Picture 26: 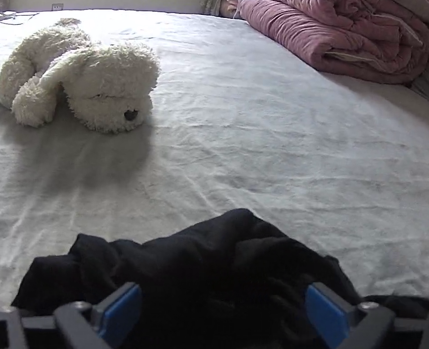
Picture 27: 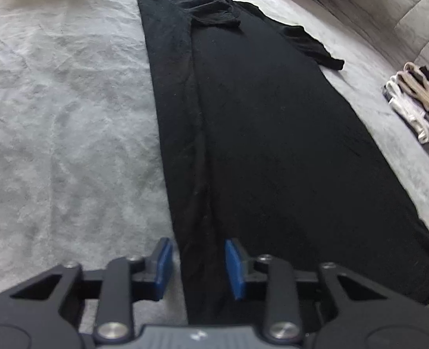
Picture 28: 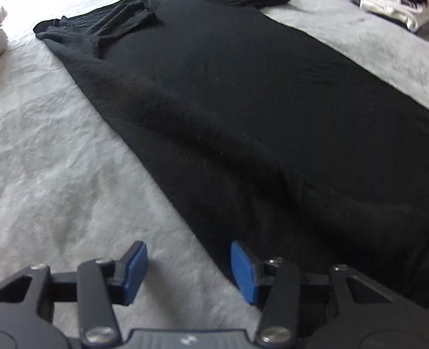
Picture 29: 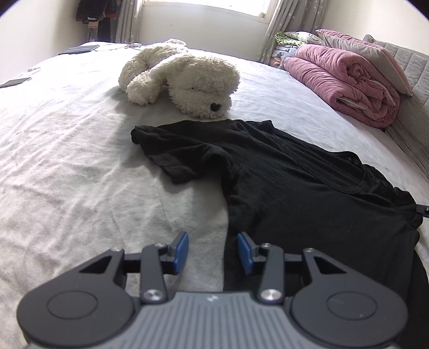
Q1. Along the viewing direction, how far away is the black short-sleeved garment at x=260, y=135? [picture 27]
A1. In camera coordinates, the black short-sleeved garment at x=260, y=135 has a depth of 10.3 inches.

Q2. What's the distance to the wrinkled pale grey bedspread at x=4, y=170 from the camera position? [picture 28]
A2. Along the camera's viewing axis, the wrinkled pale grey bedspread at x=4, y=170 is 8.1 inches out.

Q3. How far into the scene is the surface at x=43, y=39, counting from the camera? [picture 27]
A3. The range from the camera to the surface at x=43, y=39 is 9.0 inches.

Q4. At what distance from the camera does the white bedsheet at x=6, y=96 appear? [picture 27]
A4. The image puts the white bedsheet at x=6, y=96 at a depth of 6.8 inches.

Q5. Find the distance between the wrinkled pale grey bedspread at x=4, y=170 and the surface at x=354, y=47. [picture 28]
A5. A straight line from the wrinkled pale grey bedspread at x=4, y=170 to the surface at x=354, y=47 would be 16.6 inches long.

